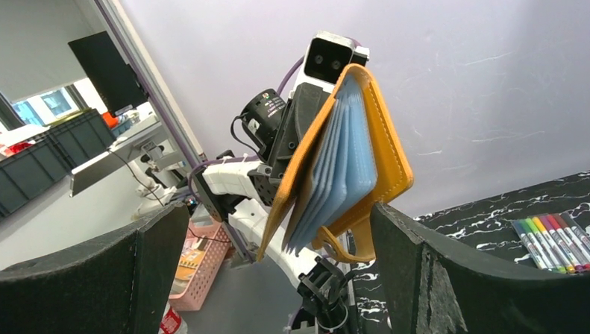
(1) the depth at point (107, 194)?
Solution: 2614 millimeters
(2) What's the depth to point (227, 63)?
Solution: 736 millimeters
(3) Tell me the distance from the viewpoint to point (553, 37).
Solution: 668 millimeters
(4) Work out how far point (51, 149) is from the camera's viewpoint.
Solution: 2304 millimeters
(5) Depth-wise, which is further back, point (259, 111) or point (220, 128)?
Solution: point (220, 128)
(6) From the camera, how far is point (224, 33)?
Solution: 706 millimeters
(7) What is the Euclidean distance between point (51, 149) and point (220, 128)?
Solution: 2168 millimeters
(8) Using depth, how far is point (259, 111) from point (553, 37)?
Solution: 678 millimeters
